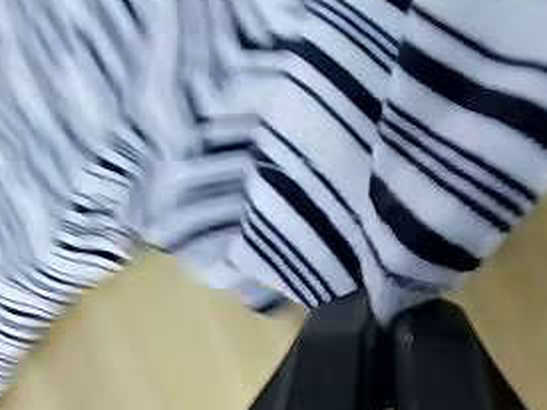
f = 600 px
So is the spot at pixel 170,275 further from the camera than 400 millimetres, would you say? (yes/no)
no

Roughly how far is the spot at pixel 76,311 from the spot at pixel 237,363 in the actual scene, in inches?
2.9 inches

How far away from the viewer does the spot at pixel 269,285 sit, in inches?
4.7 inches

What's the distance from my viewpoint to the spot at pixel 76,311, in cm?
20.7 centimetres

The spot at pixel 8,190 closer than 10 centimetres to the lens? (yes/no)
no

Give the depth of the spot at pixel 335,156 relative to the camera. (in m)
0.104 metres

